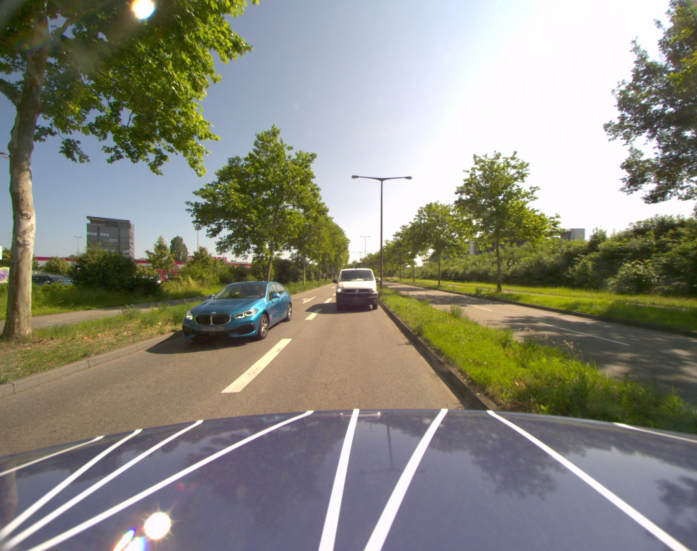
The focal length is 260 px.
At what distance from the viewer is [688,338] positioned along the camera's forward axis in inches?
274

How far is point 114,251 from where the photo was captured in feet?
55.0

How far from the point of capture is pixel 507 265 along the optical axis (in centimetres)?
4119

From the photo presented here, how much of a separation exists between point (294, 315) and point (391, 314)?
439cm

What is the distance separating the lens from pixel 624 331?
8023mm

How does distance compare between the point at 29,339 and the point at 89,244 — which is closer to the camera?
the point at 29,339

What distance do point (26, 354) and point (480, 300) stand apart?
65.4ft

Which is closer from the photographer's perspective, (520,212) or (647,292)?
(520,212)

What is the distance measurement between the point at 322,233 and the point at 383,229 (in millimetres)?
12712

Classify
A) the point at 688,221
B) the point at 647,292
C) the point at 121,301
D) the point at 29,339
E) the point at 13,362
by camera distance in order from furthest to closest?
the point at 688,221 > the point at 647,292 > the point at 121,301 > the point at 29,339 > the point at 13,362

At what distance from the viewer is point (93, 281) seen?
50.9 ft

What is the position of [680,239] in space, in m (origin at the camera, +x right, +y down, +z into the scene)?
(27.45, -2.94, 20.58)

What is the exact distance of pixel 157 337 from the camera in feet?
22.0

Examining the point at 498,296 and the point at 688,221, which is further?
the point at 688,221

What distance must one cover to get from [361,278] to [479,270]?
131 feet

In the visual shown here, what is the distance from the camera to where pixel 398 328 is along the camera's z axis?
7761mm

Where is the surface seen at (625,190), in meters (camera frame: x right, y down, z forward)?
(17.40, -5.32, 15.81)

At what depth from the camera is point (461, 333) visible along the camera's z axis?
586cm

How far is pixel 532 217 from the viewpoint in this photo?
17322 millimetres

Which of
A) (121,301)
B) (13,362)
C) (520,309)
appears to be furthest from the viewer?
(121,301)

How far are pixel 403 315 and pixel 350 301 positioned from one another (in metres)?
2.65

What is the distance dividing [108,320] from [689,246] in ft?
112

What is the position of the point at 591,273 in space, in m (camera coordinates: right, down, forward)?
(23.03, -0.16, 23.84)
